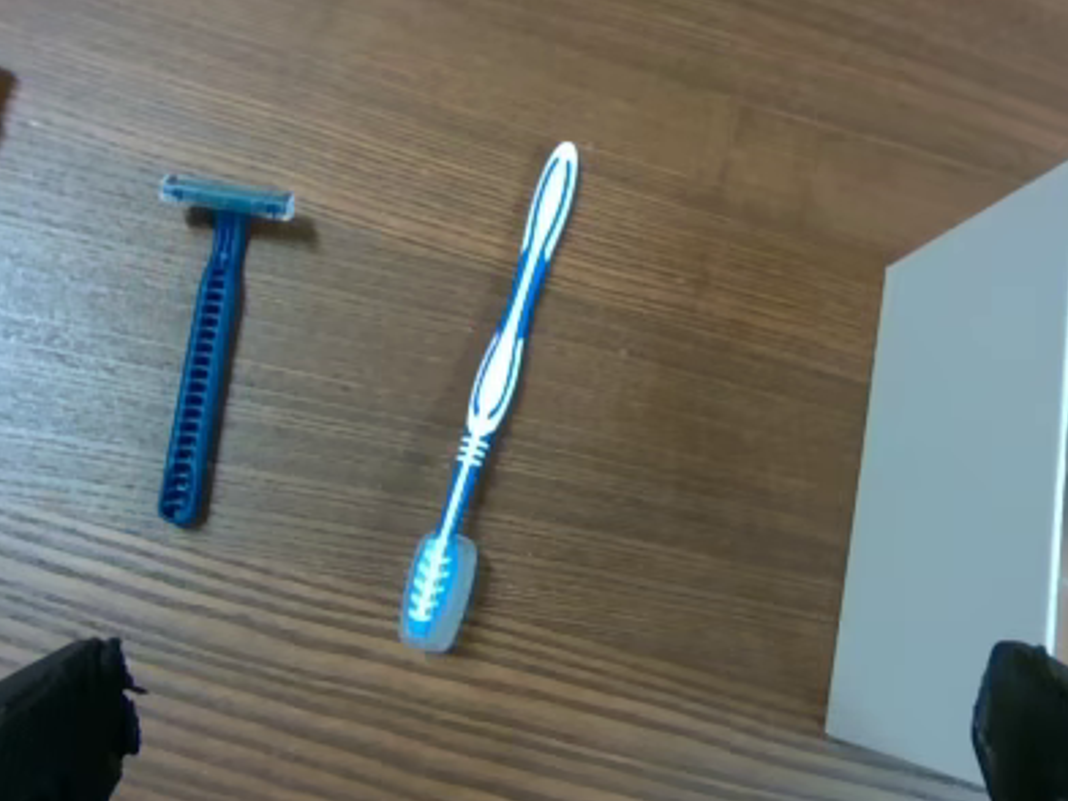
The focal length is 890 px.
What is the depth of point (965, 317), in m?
0.30
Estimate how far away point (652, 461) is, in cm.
32.0
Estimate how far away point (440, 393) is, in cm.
30.9
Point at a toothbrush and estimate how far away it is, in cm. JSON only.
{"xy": [442, 565], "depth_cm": 27.5}
